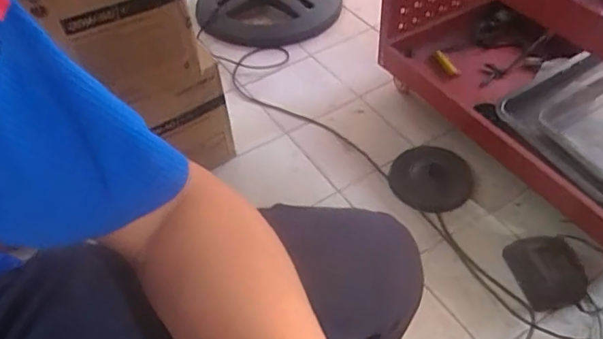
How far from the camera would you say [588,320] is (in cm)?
79.9

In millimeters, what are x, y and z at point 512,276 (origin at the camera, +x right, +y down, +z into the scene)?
(345, 176, 844)

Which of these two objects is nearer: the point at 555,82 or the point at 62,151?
the point at 62,151

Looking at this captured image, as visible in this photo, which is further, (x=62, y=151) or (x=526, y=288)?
(x=526, y=288)

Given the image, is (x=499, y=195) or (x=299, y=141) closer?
(x=499, y=195)

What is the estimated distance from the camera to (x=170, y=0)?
73.5cm

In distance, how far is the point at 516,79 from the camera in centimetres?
102.9

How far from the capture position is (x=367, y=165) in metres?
1.028

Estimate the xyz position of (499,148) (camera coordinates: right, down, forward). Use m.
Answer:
(0.366, -0.038, 0.949)

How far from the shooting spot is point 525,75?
1.052 m

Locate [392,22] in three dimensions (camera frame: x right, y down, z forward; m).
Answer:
(0.183, -0.295, 1.035)

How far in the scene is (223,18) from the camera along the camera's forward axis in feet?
4.373

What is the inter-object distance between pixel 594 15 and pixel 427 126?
443 millimetres

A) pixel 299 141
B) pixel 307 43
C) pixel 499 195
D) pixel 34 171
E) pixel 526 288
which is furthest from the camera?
pixel 307 43

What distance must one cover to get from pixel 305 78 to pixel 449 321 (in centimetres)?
62.2

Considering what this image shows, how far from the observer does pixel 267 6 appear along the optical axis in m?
1.289

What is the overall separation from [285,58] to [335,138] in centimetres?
26.4

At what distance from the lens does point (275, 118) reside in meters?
1.102

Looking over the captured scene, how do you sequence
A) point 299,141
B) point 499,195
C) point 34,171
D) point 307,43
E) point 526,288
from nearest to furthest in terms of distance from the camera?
point 34,171 < point 526,288 < point 499,195 < point 299,141 < point 307,43

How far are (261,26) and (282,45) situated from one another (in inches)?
3.95

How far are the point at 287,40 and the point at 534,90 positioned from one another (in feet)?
1.926

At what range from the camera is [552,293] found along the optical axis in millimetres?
802
